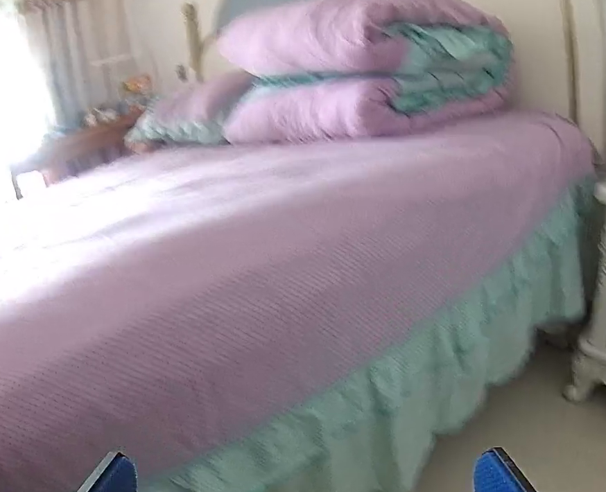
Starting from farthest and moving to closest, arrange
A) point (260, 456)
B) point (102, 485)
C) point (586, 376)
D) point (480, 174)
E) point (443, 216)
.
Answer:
1. point (586, 376)
2. point (480, 174)
3. point (443, 216)
4. point (260, 456)
5. point (102, 485)

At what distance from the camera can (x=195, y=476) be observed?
1.048 feet

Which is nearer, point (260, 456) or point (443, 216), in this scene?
point (260, 456)

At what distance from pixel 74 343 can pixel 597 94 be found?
1068 mm

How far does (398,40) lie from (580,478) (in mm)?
838

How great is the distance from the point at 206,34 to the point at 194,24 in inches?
5.11

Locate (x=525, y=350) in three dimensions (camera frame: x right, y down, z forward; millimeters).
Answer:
(396, 170, 665)

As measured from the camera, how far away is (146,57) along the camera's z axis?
2.544m

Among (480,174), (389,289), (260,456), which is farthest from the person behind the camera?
(480,174)

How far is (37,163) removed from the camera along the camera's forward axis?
2.005 metres

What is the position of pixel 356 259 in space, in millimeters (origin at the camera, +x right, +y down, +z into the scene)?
(51, 12, 405)

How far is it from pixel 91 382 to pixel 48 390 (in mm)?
33

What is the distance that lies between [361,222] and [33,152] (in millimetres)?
2253

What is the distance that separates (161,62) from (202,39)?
56.2cm

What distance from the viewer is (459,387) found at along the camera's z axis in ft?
1.873

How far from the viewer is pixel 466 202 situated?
50.6 centimetres

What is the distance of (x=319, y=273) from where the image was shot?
0.380 meters

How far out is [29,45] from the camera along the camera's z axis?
6.890 ft

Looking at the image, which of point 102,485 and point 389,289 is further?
point 389,289

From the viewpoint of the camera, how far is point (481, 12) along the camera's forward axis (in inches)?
31.00

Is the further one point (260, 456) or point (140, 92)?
point (140, 92)

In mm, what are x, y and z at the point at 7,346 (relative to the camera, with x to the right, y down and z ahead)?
(-224, 64, 258)

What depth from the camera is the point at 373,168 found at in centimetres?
53.2
